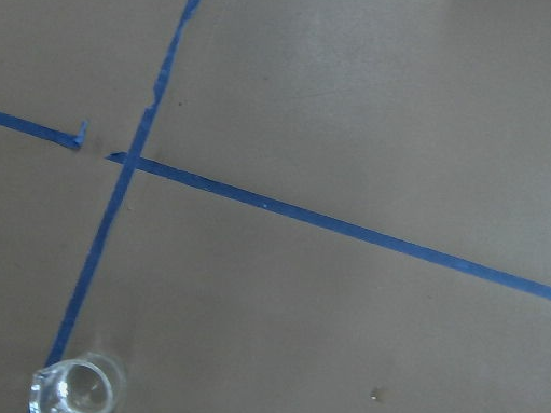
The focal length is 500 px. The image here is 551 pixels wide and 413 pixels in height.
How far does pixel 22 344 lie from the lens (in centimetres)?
37.1

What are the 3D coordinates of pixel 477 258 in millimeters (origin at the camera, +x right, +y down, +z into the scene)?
(165, 42, 412)

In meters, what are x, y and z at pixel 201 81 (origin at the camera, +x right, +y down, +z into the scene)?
(-0.062, -0.104, 0.413)

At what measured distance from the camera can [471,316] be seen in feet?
1.327

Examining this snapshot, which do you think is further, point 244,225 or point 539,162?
point 539,162

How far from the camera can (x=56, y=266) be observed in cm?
38.1

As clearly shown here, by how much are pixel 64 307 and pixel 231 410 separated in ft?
0.487

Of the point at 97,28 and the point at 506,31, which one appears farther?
the point at 506,31

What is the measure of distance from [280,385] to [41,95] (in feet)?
0.981

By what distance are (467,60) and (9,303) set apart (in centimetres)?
42.5

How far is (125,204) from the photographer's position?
0.393 meters

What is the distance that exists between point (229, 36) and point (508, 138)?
254 mm

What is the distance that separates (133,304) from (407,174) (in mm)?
244

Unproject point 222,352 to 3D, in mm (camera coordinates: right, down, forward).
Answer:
(-41, 111, 383)

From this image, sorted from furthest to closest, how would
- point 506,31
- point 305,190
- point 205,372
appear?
point 506,31 → point 305,190 → point 205,372

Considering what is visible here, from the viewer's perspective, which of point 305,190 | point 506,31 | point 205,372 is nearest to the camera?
point 205,372

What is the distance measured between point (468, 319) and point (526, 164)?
14.2cm

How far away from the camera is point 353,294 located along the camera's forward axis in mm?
398

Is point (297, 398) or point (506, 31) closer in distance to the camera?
point (297, 398)

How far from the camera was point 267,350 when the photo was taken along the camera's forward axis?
38.6cm

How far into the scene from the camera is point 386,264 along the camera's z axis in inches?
15.91

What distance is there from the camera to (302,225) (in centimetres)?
40.3

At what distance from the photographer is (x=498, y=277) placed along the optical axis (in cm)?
41.1
